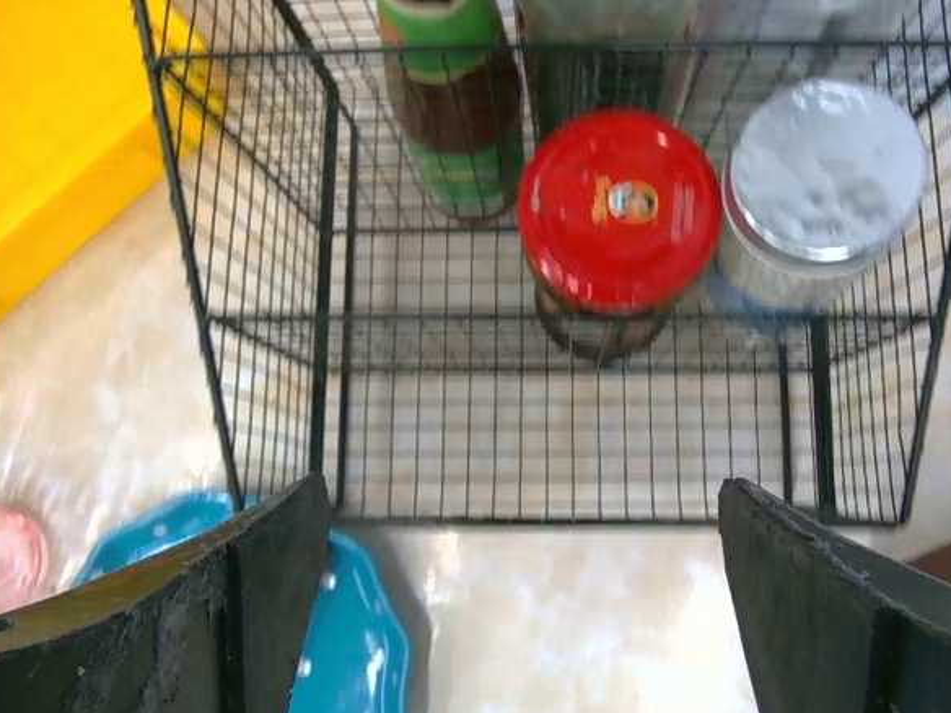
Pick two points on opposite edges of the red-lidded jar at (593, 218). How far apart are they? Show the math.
Actual span ~ 6.4 cm
Opposite edges: (526, 170), (687, 286)
Span in the image = sqrt((687 - 526)**2 + (286 - 170)**2) = 198 px
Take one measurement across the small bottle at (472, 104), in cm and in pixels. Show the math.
Actual span ~ 4.9 cm
Opposite edges: (394, 114), (520, 99)
Span in the image = sqrt((520 - 394)**2 + (114 - 99)**2) = 127 px
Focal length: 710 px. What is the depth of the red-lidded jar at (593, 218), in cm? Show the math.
Depth = focal length * actual span / span in the image = 710 * 6.4 / 198 = 22.9 cm
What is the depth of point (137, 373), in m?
0.404
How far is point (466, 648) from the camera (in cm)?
37.8
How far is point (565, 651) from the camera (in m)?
0.376
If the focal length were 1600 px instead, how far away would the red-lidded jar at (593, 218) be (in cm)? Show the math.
Depth = focal length * actual span / span in the image = 1600 * 6.4 / 198 = 51.7 cm
